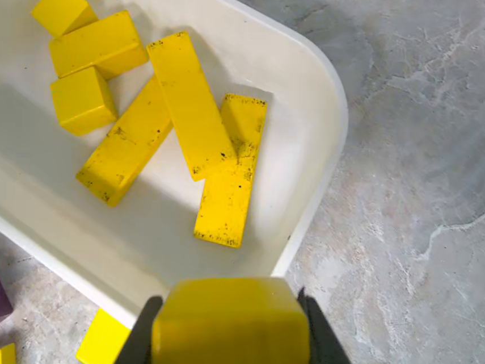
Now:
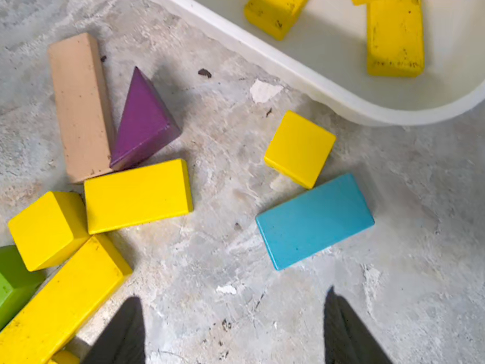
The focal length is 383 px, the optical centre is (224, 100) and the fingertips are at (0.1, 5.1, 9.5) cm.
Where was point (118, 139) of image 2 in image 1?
out of view
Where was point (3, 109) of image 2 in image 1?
out of view
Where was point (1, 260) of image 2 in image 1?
out of view
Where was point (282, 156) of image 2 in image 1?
[91, 354]
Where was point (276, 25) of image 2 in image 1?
[103, 198]
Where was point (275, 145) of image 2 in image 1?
[86, 341]
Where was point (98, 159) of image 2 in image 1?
out of view
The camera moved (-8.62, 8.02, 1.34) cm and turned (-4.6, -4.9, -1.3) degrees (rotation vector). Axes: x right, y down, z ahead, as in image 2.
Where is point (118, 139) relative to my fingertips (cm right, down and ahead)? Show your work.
Same point in image 1: out of view, so can't triangulate
Depth by eye ~ 22.0 cm
Right of the camera = (x - centre x) * depth / focal length = (118 - 224) * 22.0 / 383 = -6.1 cm
Down from the camera = (y - centre y) * depth / focal length = (139 - 100) * 22.0 / 383 = 2.2 cm
Offset = (right, down, depth) - fingertips = (-6.1, 2.2, 22.0) - (0.1, 5.1, 9.5) = (-6.2, -2.9, 12.5) cm
Between the fingers? no
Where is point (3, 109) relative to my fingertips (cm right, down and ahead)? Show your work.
Same point in image 1: out of view, so can't triangulate
Depth by eye ~ 26.4 cm
Right of the camera ~ -15.4 cm
Down from the camera ~ 0.6 cm
Offset = (right, down, depth) - fingertips = (-15.4, 0.6, 26.4) - (0.1, 5.1, 9.5) = (-15.5, -4.5, 16.9) cm
Between the fingers? no
